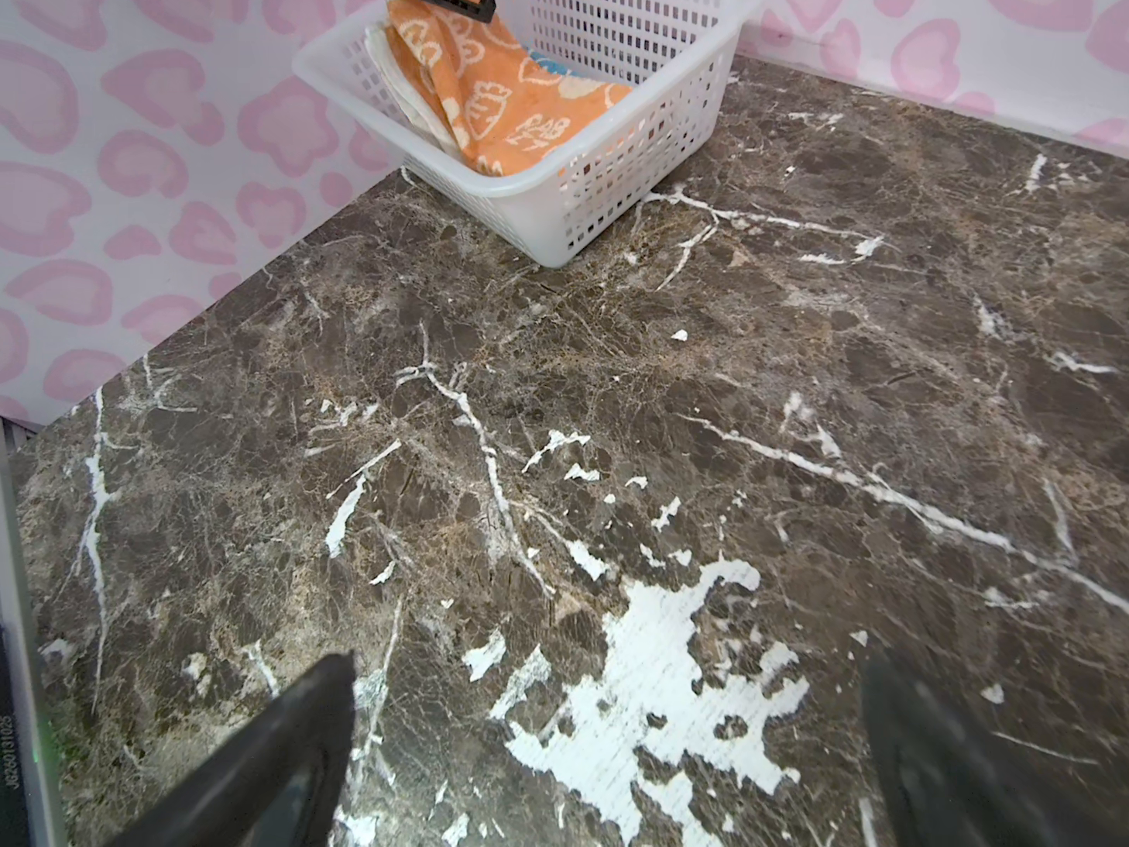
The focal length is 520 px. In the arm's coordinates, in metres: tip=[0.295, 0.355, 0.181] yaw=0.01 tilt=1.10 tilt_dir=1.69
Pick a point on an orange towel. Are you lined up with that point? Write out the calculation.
Orange towel: pixel (509, 108)
Where the gripper would land, going straight down: (684, 737)
Offset right in the image ≈ -0.101 m
Offset up in the image ≈ 0.424 m
Image right, in the arm's axes = (cos(yaw), sin(yaw)) = (cos(0.01), sin(0.01)) = (1.000, 0.010)
Image up, in the arm's axes = (-sin(yaw), cos(yaw)) = (-0.010, 1.000)
Move = offset right · image right + offset up · image up = -0.101 · (1.000, 0.010) + 0.424 · (-0.010, 1.000) = (-0.105, 0.423) m
New position = tip + move = (0.295, 0.355) + (-0.105, 0.423) = (0.190, 0.778) m
Length of the move = √((-0.105)² + 0.423²) = 0.436 m
Lined up (within 0.02 m)? 0.436 ≥ 0.02, so no
